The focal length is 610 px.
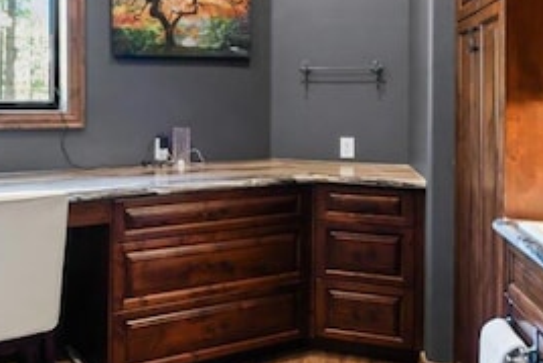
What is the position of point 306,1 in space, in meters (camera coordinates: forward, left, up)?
(3.70, -0.20, 1.08)

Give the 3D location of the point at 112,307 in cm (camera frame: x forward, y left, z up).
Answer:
(258, 68, -53)

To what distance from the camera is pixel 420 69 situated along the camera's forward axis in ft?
10.7

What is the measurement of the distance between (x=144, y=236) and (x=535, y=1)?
1.67 m

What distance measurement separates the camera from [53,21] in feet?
9.67

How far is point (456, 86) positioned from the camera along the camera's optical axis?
2.85m

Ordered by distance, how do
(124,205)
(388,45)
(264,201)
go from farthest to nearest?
1. (388,45)
2. (264,201)
3. (124,205)

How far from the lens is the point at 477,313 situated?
263cm

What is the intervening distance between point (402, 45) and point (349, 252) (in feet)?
4.13

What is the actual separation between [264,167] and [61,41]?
1291mm

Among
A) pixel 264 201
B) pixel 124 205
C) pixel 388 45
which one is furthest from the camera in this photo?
pixel 388 45

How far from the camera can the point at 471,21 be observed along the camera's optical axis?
2.61m

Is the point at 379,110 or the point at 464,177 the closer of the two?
the point at 464,177

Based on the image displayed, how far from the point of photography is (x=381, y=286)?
3.19 m

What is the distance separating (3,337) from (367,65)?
2548mm

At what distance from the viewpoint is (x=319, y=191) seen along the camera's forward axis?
318cm

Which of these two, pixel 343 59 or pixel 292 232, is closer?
pixel 292 232

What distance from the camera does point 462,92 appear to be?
276 cm

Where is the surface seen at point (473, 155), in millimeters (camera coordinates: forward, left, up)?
(2630, -753, 119)

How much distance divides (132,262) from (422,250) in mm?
1369

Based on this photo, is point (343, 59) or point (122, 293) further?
point (343, 59)

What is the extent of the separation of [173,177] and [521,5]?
5.14 ft

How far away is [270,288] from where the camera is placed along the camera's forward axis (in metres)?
3.10
